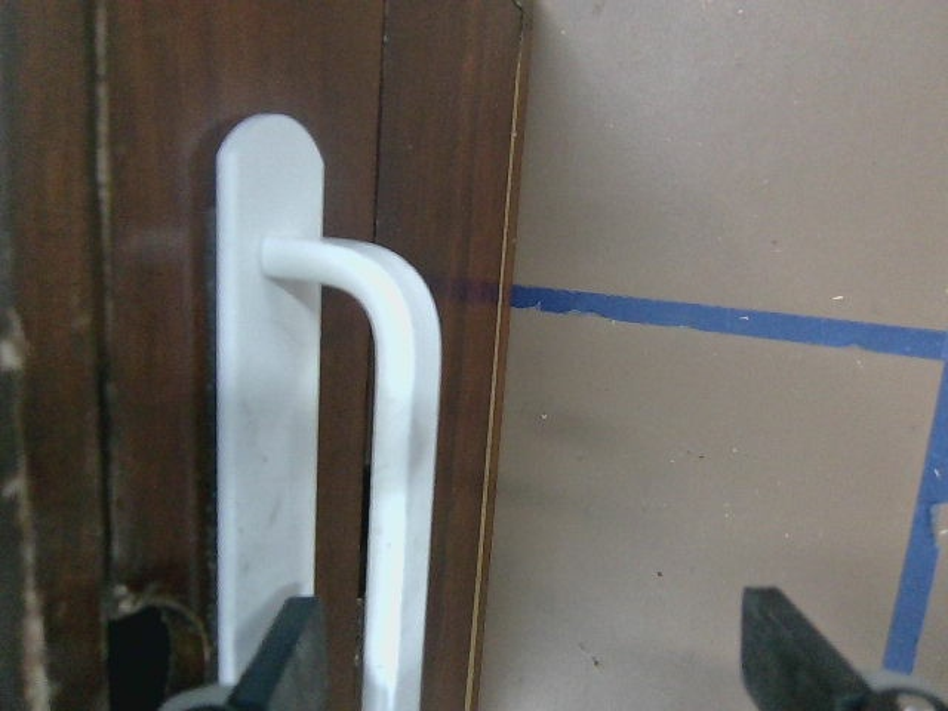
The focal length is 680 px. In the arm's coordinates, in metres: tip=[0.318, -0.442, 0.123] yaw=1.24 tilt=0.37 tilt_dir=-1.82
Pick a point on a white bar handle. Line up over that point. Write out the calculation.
White bar handle: pixel (393, 491)
Where the gripper would land: (619, 465)
Gap right in the picture ≈ -0.012 m
Gap up in the picture ≈ 0.039 m (measured parallel to the ground, though from here the point appears below the landing spot)
Picture right, in the arm's axes = (cos(yaw), sin(yaw)) = (cos(1.24), sin(1.24)) = (0.325, 0.946)
Picture up, in the arm's axes = (-sin(yaw), cos(yaw)) = (-0.946, 0.325)
Move = gap right × picture right + gap up × picture up = -0.012 × (0.325, 0.946) + 0.039 × (-0.946, 0.325) = (-0.041, 0.001) m
New position = tip + move = (0.318, -0.442) + (-0.041, 0.001) = (0.277, -0.441) m
Distance to move = √((-0.041)² + 0.001²) = 0.041 m
Lined up before the move (within 0.02 m)? 0.041 ≥ 0.02, so no
